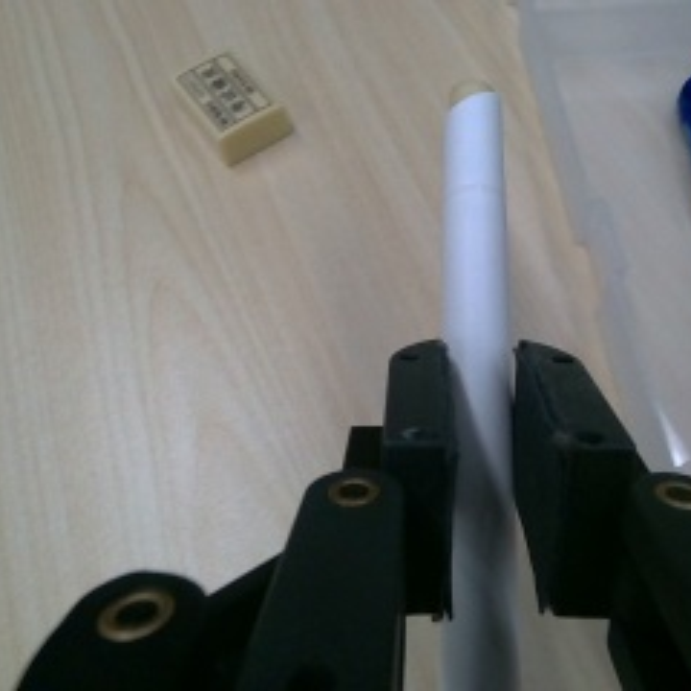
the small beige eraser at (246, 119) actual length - 1.3 inches
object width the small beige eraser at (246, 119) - 0.7 inches
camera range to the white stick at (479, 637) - 3.1 inches
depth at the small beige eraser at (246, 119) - 7.2 inches
